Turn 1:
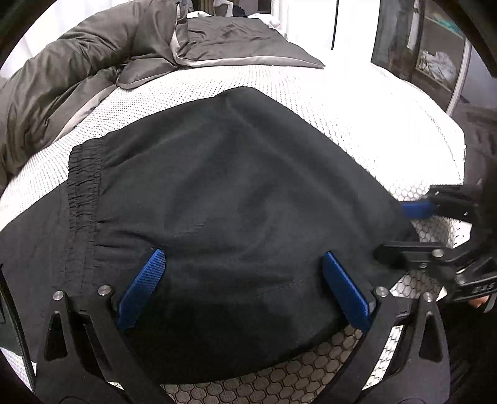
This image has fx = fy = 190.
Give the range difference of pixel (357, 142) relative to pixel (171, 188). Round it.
4 in
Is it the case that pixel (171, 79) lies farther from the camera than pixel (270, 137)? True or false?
True
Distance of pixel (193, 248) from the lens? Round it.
5 in
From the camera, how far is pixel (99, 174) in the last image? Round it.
6 in
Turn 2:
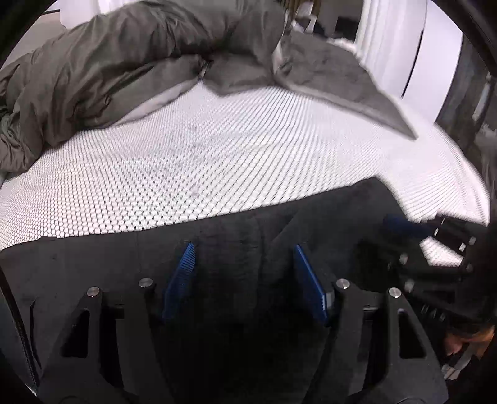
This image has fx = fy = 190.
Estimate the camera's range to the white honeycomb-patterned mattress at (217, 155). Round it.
11 in
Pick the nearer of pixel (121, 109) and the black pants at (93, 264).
The black pants at (93, 264)
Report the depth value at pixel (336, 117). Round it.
16 in
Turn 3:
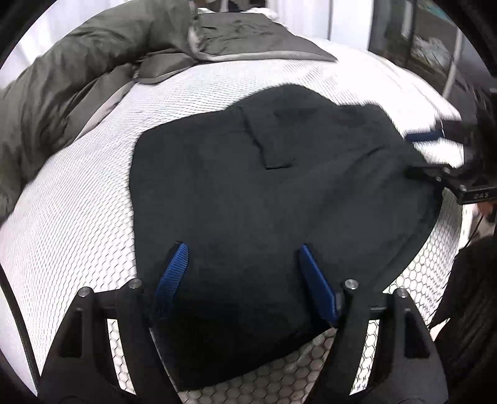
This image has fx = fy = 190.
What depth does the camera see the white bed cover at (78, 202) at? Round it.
8 in
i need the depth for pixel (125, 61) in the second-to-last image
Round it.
12 in
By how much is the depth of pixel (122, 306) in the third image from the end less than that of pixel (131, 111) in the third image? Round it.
12 in
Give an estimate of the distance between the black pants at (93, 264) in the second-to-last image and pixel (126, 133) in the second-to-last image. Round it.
12 in
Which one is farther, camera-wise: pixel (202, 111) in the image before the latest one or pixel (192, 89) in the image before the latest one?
Pixel (192, 89) in the image before the latest one
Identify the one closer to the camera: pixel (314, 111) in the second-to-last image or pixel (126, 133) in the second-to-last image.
Pixel (126, 133) in the second-to-last image
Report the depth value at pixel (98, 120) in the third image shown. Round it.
15 in
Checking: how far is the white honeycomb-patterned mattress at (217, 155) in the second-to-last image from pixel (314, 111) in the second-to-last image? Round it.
11 in
